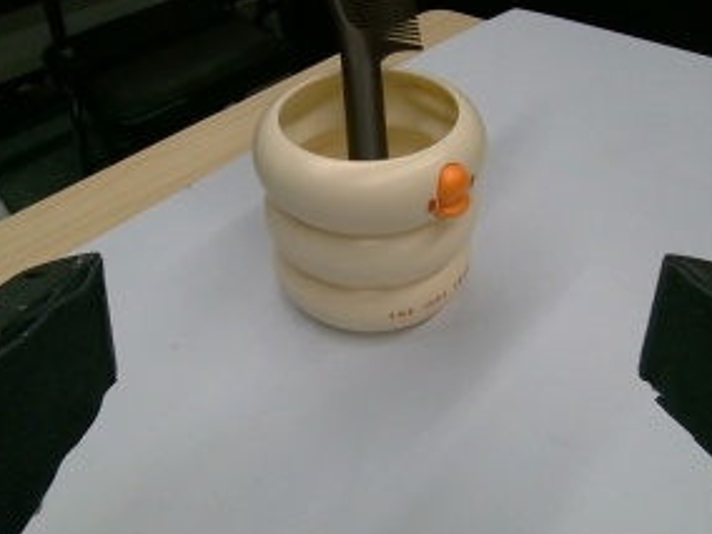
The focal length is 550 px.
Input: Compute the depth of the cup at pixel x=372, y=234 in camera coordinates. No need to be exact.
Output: ~22cm
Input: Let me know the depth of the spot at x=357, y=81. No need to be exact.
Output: ~23cm
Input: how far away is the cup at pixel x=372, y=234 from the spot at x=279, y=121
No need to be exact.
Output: ~6cm
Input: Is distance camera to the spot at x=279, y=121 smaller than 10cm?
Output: No
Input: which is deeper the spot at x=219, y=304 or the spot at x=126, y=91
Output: The spot at x=126, y=91
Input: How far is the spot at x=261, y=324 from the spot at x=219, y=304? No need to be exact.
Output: ~3cm
